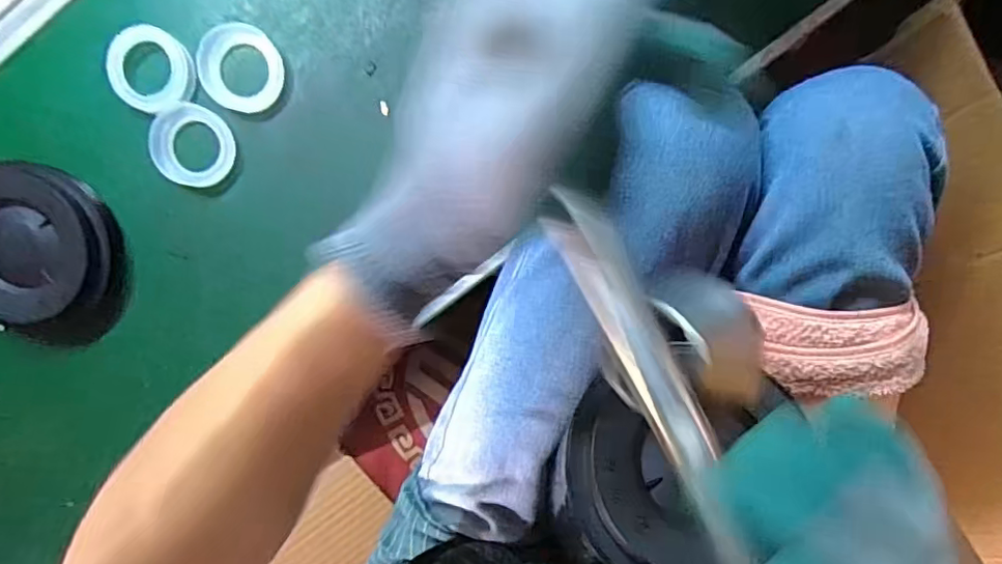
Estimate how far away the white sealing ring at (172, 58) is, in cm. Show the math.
Edges: (148, 24), (148, 115)
True size ≈ 6.7 cm
Size in the image = 115 - 24 = 91 px
Focal length ≈ 590 px
Distance from the camera = focal length × true size / size in the image = 590 × 6.7 / 91 = 43.4 cm
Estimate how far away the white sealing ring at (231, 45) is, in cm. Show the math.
Edges: (240, 22), (240, 115)
True size ≈ 6.8 cm
Size in the image = 115 - 22 = 93 px
Distance from the camera = focal length × true size / size in the image = 590 × 6.8 / 93 = 43.1 cm
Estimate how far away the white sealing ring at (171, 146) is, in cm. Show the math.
Edges: (147, 148), (237, 148)
True size ≈ 6.7 cm
Size in the image = 237 - 147 = 90 px
Distance from the camera = focal length × true size / size in the image = 590 × 6.7 / 90 = 43.9 cm
